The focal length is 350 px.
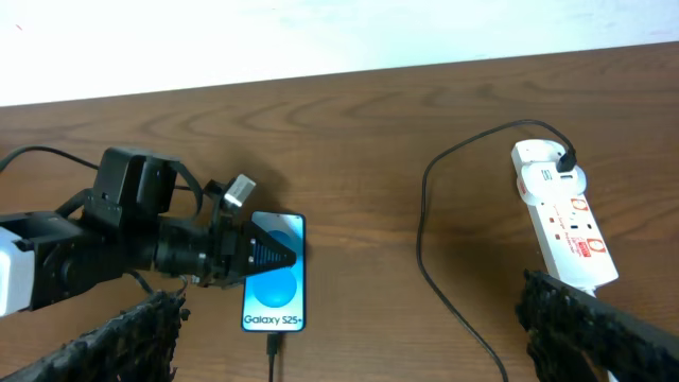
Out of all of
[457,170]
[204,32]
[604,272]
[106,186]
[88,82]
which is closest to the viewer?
[106,186]

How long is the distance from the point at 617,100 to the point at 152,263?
0.67 meters

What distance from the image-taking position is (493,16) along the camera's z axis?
0.53 meters

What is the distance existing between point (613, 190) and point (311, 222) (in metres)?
0.41

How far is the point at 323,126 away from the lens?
58.2cm

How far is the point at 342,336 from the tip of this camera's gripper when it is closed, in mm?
341

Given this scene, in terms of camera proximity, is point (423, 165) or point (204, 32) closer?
point (423, 165)

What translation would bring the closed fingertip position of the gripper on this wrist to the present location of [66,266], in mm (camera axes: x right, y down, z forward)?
(-205, 24, 164)

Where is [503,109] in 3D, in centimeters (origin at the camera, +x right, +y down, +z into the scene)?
(26.5, -12.6, 54.5)

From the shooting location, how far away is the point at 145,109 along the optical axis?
677 mm

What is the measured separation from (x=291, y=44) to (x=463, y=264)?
0.44 m

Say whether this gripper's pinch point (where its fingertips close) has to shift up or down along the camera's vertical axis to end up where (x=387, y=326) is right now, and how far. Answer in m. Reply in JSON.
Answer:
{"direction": "down", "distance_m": 0.126}

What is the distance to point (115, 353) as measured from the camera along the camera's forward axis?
6.8 centimetres

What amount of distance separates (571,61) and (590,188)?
0.836 feet

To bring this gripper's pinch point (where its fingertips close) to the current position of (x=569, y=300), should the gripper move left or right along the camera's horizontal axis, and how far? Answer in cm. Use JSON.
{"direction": "right", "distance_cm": 5.2}

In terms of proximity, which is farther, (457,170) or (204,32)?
(204,32)

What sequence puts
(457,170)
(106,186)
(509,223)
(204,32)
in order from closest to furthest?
(106,186), (509,223), (457,170), (204,32)

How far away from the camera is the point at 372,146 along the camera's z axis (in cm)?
54.5

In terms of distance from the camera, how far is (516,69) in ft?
1.92

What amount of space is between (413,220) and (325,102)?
0.27m

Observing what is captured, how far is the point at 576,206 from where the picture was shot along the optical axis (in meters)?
0.42

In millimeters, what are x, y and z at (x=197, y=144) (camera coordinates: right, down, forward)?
(-244, -78, 606)

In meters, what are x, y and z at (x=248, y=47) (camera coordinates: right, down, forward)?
(-0.152, -0.247, 0.596)

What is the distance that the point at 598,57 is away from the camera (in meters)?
0.57

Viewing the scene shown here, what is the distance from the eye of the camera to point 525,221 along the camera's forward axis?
1.458ft

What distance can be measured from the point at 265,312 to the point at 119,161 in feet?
0.80

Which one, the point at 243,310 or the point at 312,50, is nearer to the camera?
the point at 243,310
